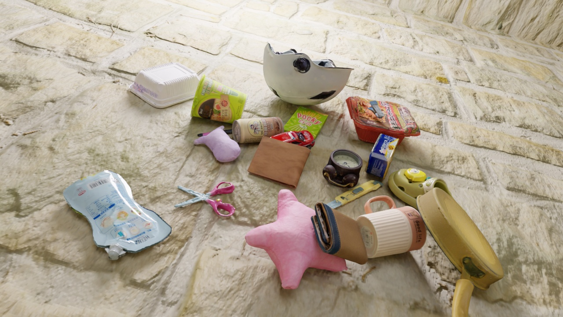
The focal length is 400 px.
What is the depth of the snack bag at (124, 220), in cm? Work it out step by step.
Edges: (77, 180), (145, 248)
Real size: about 16.5 cm
Apparent size = sqrt((145 - 77)^2 + (248 - 180)^2) = 96 px
Distance = focal length * real size / apparent size = 400 * 16.5 / 96 = 68.8 cm
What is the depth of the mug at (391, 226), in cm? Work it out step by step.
Edges: (358, 227), (426, 227)
Real size: about 12.6 cm
Apparent size = 426 - 358 = 68 px
Distance = focal length * real size / apparent size = 400 * 12.6 / 68 = 74.1 cm
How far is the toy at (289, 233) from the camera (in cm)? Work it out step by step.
Edges: (280, 189), (345, 270)
Real size: about 17.8 cm
Apparent size = sqrt((345 - 280)^2 + (270 - 189)^2) = 104 px
Distance = focal length * real size / apparent size = 400 * 17.8 / 104 = 68.5 cm
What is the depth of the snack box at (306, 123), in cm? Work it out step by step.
Edges: (290, 117), (321, 128)
Real size: about 8.8 cm
Apparent size = sqrt((321 - 290)^2 + (128 - 117)^2) = 33 px
Distance = focal length * real size / apparent size = 400 * 8.8 / 33 = 106.7 cm
